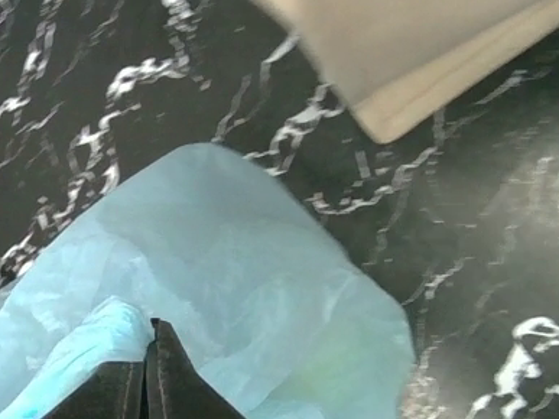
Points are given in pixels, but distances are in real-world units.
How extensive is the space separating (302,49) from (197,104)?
0.081m

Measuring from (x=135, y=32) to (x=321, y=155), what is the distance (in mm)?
171

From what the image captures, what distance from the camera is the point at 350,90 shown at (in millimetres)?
327

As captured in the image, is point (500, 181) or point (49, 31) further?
point (49, 31)

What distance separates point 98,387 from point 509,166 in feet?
1.125

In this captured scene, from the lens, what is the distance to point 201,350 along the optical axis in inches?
9.21

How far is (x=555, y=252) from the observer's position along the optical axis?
1.267 feet

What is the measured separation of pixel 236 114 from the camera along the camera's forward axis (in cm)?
44.2

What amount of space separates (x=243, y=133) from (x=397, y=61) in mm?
140

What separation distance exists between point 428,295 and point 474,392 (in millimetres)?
62

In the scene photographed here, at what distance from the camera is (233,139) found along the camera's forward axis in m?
0.441

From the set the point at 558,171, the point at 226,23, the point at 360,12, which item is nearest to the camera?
the point at 360,12

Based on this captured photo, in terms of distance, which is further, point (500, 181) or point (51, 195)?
point (51, 195)

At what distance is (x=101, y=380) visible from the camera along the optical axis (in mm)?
99

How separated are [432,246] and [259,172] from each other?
0.117 meters

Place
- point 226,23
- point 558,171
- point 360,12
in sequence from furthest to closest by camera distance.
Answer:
point 226,23
point 558,171
point 360,12

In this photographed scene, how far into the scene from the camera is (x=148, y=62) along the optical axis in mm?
462

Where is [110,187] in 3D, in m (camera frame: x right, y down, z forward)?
(-0.129, -0.017, 0.466)

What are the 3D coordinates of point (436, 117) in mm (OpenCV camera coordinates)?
(92, -54, 407)

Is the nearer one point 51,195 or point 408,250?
point 408,250

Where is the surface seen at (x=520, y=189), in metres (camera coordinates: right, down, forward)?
(0.135, -0.010, 0.393)

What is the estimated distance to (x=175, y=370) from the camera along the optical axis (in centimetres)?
10.6

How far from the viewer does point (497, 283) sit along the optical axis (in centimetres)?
39.2
